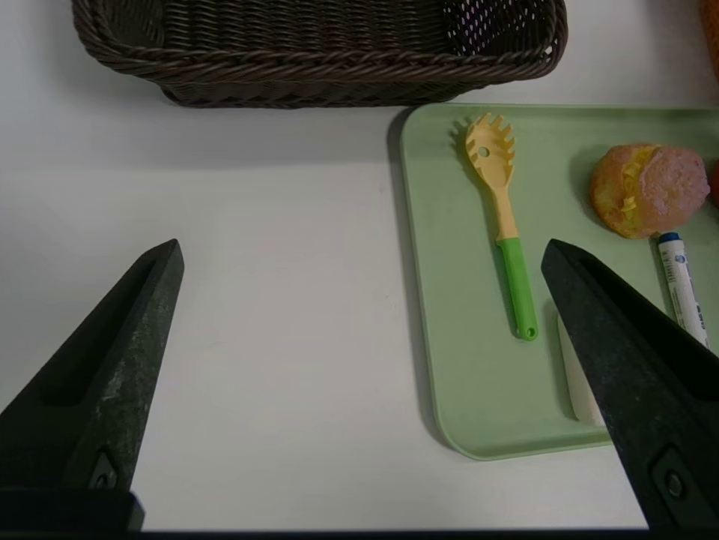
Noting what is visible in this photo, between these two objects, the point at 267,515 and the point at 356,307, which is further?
the point at 356,307

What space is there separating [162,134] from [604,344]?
339 mm

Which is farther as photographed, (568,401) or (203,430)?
(568,401)

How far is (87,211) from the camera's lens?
1.068 ft

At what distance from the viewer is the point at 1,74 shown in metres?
0.336

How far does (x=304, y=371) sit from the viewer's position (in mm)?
334

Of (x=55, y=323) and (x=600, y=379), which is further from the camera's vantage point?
(x=55, y=323)

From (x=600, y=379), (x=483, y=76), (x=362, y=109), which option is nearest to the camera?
(x=600, y=379)

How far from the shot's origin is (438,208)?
1.257ft

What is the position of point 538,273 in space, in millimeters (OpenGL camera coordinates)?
(138, -3, -389)

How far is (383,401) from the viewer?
0.341 meters

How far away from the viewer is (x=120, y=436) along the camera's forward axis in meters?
0.080

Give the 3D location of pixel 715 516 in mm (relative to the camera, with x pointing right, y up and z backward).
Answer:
(51, -35, -74)

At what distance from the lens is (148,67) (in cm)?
25.9

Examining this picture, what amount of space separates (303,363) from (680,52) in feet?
1.519

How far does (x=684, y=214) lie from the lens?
37.6 centimetres

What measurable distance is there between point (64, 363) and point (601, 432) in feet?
1.260

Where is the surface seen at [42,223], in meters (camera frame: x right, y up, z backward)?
(-0.221, 0.032, -0.317)

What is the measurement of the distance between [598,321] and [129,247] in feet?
1.009

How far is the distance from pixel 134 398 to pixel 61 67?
0.365 m

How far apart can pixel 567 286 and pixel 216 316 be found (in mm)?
259

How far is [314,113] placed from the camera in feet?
1.253

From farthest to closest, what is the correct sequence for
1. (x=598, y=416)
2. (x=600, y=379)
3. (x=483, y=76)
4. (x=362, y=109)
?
(x=362, y=109)
(x=598, y=416)
(x=483, y=76)
(x=600, y=379)
